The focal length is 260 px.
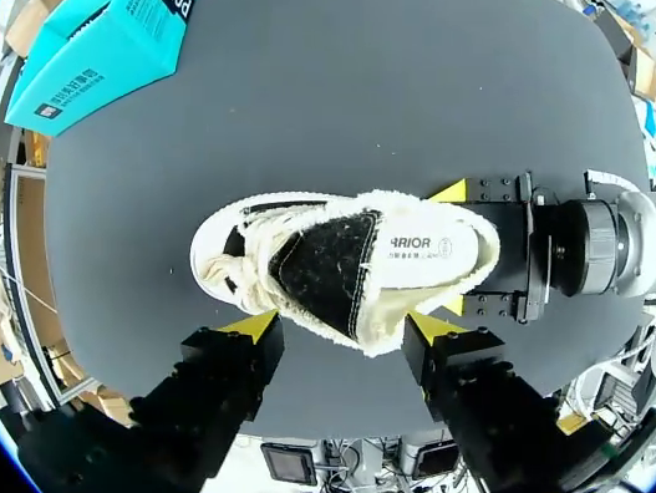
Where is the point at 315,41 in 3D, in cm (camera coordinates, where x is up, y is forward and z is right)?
(22.1, 22.3, -1.8)

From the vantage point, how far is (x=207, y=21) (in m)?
0.227

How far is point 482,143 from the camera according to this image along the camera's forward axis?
0.222m

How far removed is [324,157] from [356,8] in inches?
7.90

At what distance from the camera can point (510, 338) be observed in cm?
24.0

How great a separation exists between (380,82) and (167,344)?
39.0 centimetres

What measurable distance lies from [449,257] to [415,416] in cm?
20.6

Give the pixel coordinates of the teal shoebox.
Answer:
(106, 32)

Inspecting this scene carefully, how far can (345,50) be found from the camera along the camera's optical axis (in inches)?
8.75

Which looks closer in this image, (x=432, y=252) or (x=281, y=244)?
(x=281, y=244)

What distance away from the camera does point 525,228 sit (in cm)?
18.2

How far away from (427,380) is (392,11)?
0.352 meters

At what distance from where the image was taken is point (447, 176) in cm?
22.9

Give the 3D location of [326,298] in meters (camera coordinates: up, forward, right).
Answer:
(-0.026, 0.133, -0.001)

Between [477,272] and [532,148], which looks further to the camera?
[532,148]

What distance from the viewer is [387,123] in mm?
228

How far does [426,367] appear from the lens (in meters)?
0.085
